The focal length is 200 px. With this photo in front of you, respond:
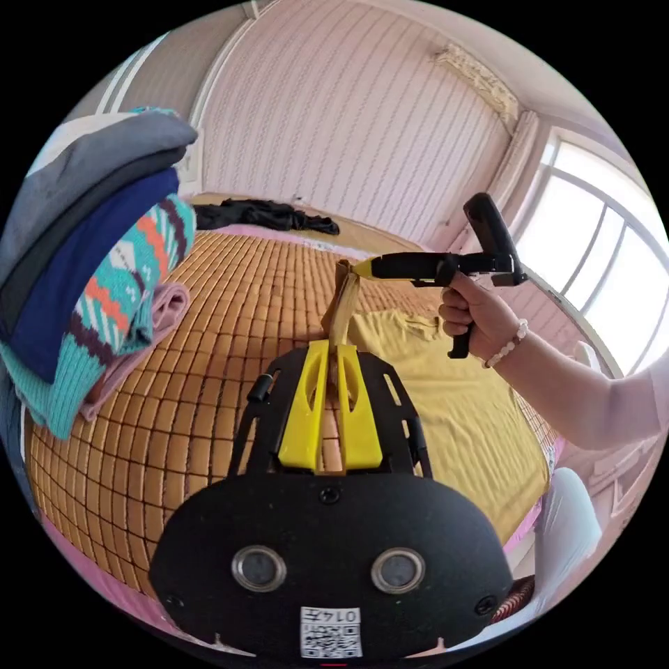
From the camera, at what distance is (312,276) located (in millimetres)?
513

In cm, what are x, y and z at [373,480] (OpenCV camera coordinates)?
(1.1, 4.1, 4.9)

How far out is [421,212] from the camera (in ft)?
5.246

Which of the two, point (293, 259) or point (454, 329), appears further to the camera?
point (293, 259)

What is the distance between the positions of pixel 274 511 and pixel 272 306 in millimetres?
360

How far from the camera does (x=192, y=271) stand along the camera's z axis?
367 mm

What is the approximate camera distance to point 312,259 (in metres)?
0.600

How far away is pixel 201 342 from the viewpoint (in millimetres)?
256

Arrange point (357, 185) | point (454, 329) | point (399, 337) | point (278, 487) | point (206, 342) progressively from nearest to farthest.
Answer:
point (278, 487) → point (454, 329) → point (206, 342) → point (399, 337) → point (357, 185)

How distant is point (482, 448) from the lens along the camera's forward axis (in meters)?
0.279

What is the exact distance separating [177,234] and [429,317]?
645mm

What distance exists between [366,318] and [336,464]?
32.1 cm

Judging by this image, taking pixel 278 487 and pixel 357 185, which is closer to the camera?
pixel 278 487

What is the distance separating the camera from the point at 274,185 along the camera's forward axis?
1234 millimetres

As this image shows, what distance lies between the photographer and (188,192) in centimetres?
88.4

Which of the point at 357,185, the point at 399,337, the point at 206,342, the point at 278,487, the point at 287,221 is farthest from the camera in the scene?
the point at 357,185

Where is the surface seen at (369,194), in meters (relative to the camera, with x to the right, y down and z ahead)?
(0.281, -1.299, 1.428)

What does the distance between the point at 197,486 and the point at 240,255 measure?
0.533 metres

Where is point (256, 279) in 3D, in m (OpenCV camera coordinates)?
(-0.186, -0.143, 0.417)

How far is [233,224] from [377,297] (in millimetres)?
637

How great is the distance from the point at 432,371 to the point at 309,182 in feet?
5.511

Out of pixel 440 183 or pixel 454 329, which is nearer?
pixel 454 329

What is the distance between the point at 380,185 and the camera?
54.36 inches
